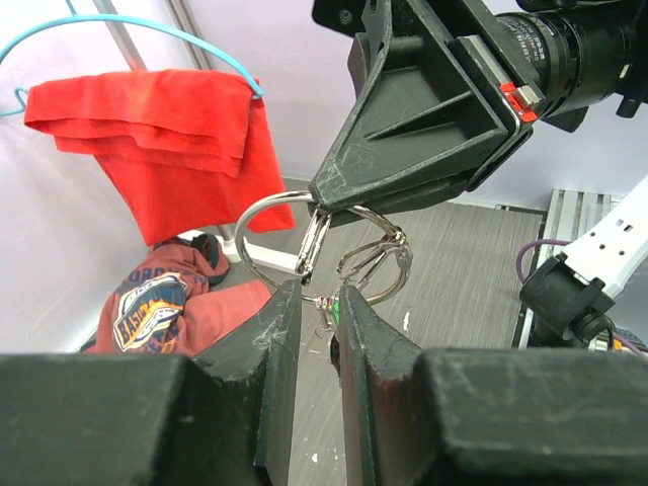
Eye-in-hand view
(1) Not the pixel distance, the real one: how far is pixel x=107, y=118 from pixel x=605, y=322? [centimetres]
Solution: about 66.8 cm
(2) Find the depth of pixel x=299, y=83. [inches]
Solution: about 31.8 in
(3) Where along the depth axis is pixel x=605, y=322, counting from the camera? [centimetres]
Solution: about 42.5 cm
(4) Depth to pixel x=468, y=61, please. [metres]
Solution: about 0.164 m
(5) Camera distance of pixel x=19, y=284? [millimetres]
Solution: about 655 mm
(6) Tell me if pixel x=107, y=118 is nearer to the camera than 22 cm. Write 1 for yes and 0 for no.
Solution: 0
